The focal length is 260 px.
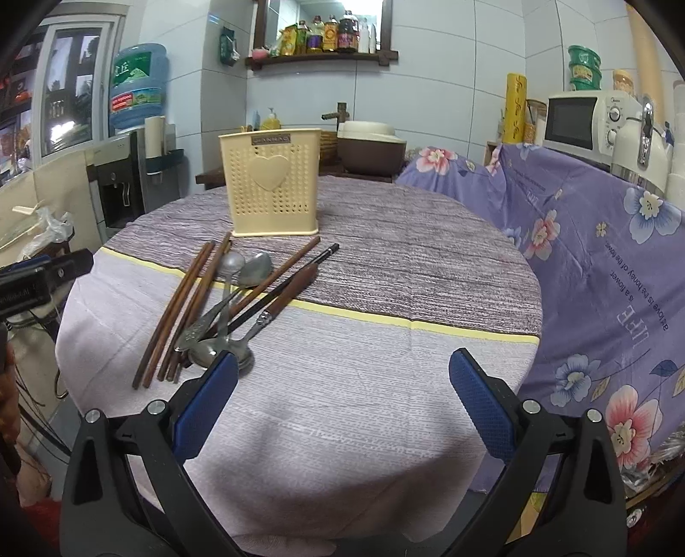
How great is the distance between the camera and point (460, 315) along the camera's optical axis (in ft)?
0.77

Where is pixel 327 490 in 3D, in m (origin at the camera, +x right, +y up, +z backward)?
(-0.009, -0.115, -0.106)

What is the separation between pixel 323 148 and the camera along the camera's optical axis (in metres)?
0.90

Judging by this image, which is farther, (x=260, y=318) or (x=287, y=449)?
(x=260, y=318)

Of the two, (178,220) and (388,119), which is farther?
(388,119)

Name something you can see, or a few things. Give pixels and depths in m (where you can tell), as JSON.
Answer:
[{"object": "cream perforated utensil holder", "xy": [274, 188], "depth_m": 0.342}, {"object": "wooden-handled utensil", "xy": [291, 291], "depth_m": 0.252}, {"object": "microwave", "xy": [587, 120]}, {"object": "purple floral cloth", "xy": [600, 256]}]

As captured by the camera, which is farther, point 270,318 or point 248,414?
point 270,318

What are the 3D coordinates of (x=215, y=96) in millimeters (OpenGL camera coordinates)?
(-579, 813, -881)

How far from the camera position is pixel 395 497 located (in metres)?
0.10

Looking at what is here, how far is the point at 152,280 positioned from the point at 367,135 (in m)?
0.73

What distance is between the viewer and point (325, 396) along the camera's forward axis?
16.2 centimetres

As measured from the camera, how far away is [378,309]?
0.796 feet

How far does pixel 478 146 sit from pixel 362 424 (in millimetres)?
1392

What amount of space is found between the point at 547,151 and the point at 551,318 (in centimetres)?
54.2

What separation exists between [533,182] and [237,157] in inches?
34.77

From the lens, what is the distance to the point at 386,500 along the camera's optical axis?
10.2 centimetres

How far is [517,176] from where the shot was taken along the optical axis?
0.79m

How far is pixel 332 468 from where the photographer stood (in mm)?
118
